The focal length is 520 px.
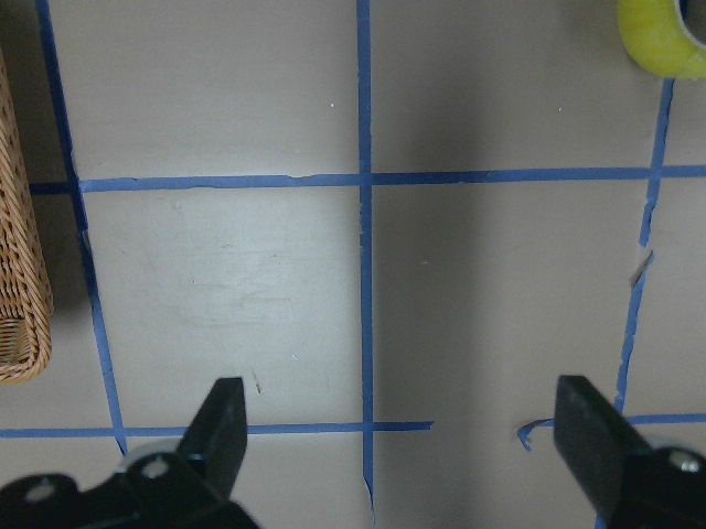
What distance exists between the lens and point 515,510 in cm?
51.0

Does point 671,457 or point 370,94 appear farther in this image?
point 370,94

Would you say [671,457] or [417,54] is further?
[417,54]

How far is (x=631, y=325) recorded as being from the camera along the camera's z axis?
45.1cm

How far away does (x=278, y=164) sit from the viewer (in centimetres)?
40.8

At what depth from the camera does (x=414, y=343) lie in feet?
1.495

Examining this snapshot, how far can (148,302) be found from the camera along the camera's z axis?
1.453 ft

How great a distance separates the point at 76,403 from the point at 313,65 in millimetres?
368

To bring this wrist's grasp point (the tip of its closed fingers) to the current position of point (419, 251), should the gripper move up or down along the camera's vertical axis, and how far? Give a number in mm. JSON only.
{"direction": "up", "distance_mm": 48}

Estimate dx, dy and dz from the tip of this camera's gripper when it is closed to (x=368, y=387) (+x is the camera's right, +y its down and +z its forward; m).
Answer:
(-0.005, 0.074, 0.310)

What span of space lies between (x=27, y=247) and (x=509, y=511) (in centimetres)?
49.0

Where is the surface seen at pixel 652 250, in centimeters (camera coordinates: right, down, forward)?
(24.2, -1.0, 43.0)

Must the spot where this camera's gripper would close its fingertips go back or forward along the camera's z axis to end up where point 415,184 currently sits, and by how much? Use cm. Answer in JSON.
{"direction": "forward", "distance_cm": 25.4}

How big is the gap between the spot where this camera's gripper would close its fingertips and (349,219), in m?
0.274

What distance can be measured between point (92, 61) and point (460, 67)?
0.903 ft

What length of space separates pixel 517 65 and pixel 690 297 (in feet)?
0.817

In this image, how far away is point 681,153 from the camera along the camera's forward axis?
1.334 ft

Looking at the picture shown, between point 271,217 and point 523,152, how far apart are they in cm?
20.7

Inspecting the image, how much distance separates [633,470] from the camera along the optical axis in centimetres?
10.4

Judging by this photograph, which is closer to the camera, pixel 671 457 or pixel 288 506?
pixel 671 457

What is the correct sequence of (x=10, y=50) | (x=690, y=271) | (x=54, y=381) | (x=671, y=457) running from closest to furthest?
(x=671, y=457) < (x=10, y=50) < (x=690, y=271) < (x=54, y=381)

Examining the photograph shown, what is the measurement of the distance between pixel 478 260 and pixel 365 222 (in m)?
0.100

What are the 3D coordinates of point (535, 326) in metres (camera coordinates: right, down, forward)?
(0.152, 0.056, 0.451)

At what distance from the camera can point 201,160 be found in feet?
1.335

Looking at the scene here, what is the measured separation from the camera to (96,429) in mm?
481

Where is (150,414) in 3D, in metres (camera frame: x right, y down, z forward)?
(-0.196, 0.141, 0.477)

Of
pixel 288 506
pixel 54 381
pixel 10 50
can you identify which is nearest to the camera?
pixel 10 50
